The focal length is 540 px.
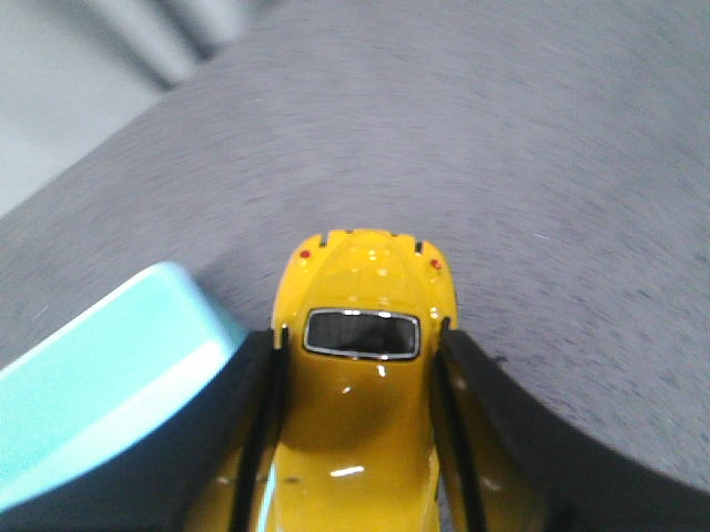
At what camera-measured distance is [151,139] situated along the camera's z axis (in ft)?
1.487

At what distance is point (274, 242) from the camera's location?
1.300ft

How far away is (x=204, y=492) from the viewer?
0.069 meters

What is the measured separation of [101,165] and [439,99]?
11.04 inches

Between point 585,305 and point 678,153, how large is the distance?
12.3cm

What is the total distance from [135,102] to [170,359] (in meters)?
0.228

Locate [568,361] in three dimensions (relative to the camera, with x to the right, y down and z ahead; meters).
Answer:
(0.127, 0.072, 0.327)

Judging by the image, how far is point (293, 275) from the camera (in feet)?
0.424

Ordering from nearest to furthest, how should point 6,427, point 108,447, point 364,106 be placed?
point 6,427 → point 108,447 → point 364,106

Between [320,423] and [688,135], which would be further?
[688,135]

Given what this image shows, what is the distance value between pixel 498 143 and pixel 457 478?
32.3cm

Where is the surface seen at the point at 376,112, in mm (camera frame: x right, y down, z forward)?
(16, -100, 421)

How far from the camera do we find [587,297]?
0.339 meters

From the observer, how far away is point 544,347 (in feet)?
1.093

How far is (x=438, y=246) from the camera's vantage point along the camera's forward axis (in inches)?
14.58

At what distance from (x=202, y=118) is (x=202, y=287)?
0.487ft

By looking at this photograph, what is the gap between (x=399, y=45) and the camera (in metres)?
0.439

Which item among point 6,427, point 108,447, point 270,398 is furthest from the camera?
point 108,447

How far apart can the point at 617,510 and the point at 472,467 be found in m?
0.035

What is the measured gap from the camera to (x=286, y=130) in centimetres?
43.1

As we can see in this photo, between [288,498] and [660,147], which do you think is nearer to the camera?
[288,498]

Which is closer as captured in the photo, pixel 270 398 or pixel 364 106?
pixel 270 398

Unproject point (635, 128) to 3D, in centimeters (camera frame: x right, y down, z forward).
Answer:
(19.1, -7.8, 37.5)
